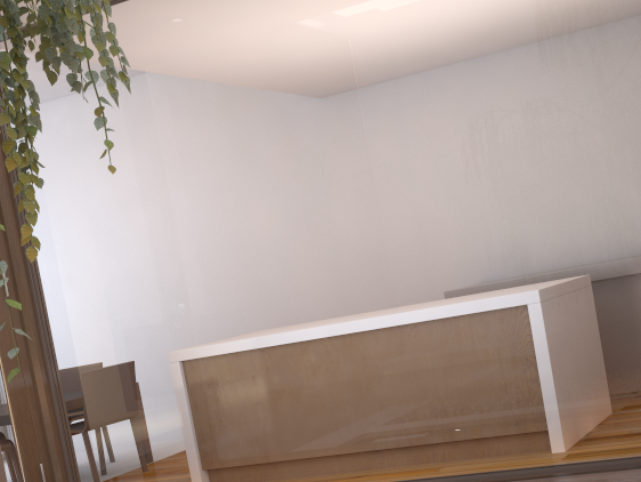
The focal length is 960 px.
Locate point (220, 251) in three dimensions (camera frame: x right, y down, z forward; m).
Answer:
(-0.44, 0.06, 4.72)

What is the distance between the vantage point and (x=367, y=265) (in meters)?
4.31

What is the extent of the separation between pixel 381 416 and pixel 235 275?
97 centimetres

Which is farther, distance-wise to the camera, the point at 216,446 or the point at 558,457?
the point at 216,446

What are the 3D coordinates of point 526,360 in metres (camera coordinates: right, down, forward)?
(0.85, 0.50, 3.92)

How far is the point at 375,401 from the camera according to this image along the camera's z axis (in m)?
4.32

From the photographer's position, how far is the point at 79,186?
5142 mm

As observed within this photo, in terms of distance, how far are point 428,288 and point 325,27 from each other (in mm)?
1223

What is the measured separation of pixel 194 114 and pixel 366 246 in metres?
1.07

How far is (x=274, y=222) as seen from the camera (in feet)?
14.9

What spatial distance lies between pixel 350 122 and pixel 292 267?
0.71m

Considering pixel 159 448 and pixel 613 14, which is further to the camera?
pixel 159 448

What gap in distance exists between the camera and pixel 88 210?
5.12 meters

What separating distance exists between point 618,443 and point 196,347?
210cm

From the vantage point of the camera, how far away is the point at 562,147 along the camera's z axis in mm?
3795

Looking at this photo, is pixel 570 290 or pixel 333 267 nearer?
pixel 570 290

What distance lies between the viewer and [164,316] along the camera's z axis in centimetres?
491

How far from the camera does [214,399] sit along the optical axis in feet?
15.7

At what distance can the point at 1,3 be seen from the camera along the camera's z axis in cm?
170

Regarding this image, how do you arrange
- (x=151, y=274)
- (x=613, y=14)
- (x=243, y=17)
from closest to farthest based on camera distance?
(x=613, y=14), (x=243, y=17), (x=151, y=274)

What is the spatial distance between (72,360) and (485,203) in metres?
2.37

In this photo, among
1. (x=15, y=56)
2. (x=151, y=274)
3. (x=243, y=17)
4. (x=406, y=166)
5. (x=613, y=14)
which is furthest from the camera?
(x=151, y=274)

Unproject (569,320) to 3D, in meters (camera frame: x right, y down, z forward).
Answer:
(1.01, 0.32, 3.81)
